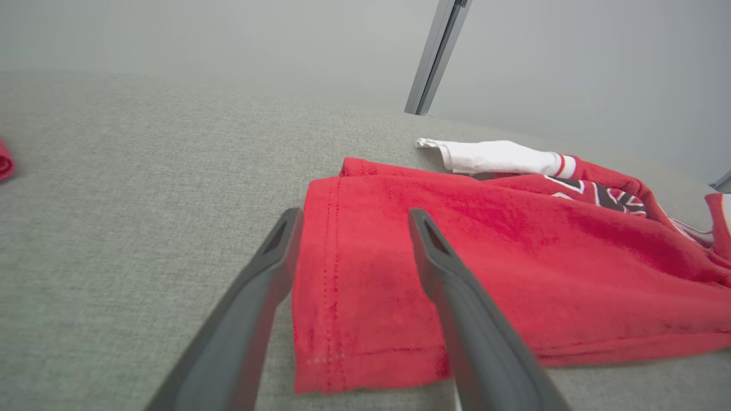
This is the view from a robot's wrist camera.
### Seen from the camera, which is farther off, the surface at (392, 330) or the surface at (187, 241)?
The surface at (187, 241)

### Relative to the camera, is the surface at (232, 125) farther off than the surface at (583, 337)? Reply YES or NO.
YES

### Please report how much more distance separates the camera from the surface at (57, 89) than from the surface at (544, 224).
7.9 centimetres

